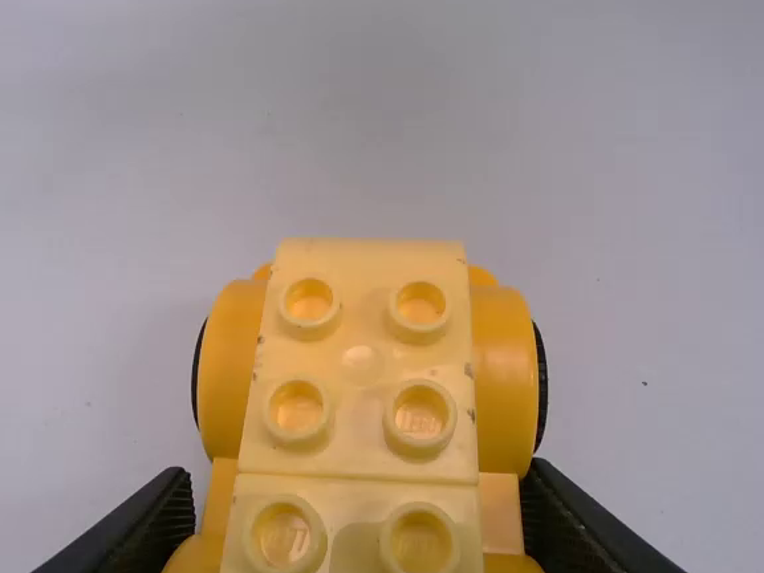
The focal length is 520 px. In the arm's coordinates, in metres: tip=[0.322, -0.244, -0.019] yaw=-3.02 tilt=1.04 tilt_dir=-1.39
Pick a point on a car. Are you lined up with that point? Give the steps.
Car: pixel (360, 421)
Where the gripper would land if lowered straight down: (353, 494)
Offset right in the picture: about 0.004 m
Offset up in the picture: about 0.002 m
Picture right, in the arm's axes = (cos(yaw), sin(yaw)) = (cos(-3.02), sin(-3.02)) = (-0.993, -0.121)
Picture up, in the arm's axes = (-sin(yaw), cos(yaw)) = (0.121, -0.993)
Move = offset right * picture right + offset up * picture up = 0.004 * (-0.993, -0.121) + 0.002 * (0.121, -0.993) = (-0.004, -0.002) m
New position = tip + move = (0.322, -0.244) + (-0.004, -0.002) = (0.318, -0.246) m
Distance to move = sqrt((-0.004)^2 + (-0.002)^2) = 0.004 m
Lined up (within 0.02 m)? 0.004 < 0.02, so yes
